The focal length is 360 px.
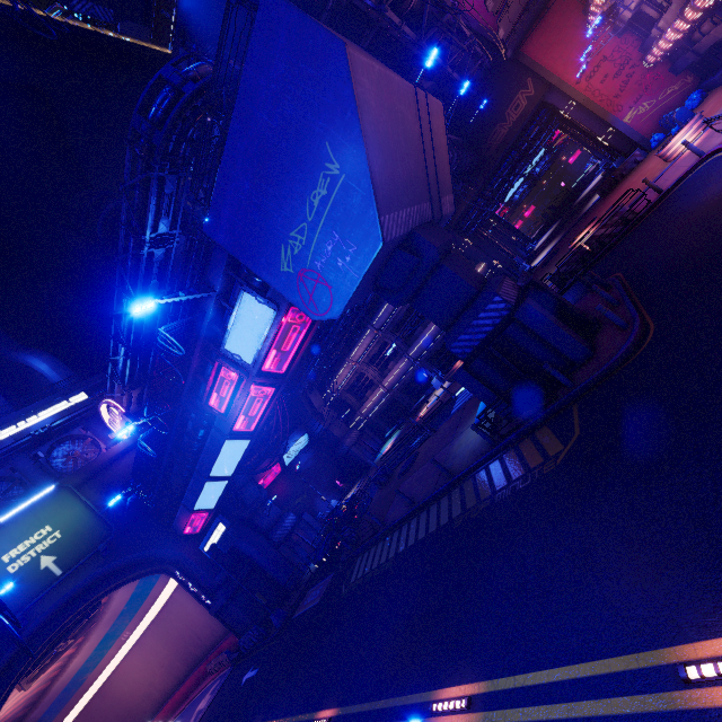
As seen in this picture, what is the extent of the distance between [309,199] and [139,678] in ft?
168

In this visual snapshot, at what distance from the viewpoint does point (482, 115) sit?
32000 millimetres

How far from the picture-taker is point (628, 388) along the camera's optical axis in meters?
9.20

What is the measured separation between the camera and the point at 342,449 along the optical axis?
40.1 m

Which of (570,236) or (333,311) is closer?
(333,311)

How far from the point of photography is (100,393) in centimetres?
3381

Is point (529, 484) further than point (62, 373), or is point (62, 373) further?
point (62, 373)

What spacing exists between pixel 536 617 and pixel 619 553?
1.97 meters

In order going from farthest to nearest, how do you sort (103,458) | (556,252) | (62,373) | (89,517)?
(62,373) → (556,252) → (103,458) → (89,517)

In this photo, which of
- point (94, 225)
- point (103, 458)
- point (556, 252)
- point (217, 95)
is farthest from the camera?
point (94, 225)

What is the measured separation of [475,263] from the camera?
37.6 meters

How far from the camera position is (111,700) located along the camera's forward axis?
3822 cm

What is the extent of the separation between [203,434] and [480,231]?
38.7 metres

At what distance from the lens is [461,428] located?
18906 mm

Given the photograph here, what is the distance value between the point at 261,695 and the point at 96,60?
8143 cm

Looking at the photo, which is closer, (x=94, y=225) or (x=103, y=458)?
(x=103, y=458)

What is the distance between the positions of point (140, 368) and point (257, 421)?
710 inches

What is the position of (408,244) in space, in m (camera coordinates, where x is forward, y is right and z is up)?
(13.41, 1.78, 4.34)

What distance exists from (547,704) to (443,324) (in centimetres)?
1119

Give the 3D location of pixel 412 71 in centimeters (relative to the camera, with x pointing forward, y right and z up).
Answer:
(3123, 444, 2504)

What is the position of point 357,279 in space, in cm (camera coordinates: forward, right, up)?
(1166, -13, 264)

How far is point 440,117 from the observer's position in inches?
659

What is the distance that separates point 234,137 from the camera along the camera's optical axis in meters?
11.4
